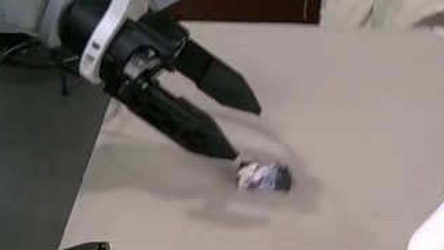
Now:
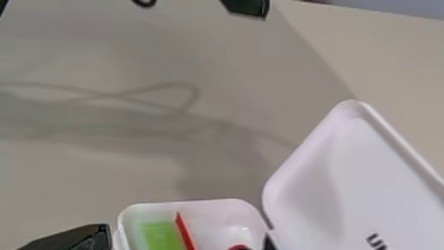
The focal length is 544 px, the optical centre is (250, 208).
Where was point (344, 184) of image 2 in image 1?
out of view
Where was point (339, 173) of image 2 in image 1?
out of view
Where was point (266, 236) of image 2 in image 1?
out of view
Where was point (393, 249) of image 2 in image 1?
out of view
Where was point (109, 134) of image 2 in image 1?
[255, 181]
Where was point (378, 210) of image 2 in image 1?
out of view
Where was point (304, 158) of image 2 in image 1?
out of view
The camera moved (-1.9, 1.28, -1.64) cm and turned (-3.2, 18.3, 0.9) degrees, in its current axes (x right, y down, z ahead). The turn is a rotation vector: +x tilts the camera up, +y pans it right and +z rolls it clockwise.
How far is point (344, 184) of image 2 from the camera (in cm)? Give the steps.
Same point in image 1: out of view, so can't triangulate
Depth ≈ 29.3 cm
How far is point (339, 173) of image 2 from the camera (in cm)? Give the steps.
Same point in image 1: out of view, so can't triangulate
Depth ≈ 29.6 cm
